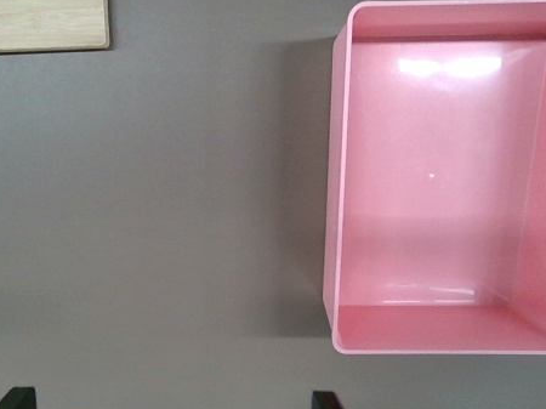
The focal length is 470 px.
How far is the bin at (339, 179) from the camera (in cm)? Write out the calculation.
True span ≈ 32.2 cm
Edge pixels: (458, 0), (458, 353)
Span in the image = 353 − 0 = 353 px
Depth = focal length × true span / span in the image = 470 × 32.2 / 353 = 42.9 cm
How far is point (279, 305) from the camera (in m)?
0.560
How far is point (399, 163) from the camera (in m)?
0.518
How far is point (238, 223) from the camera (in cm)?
54.2
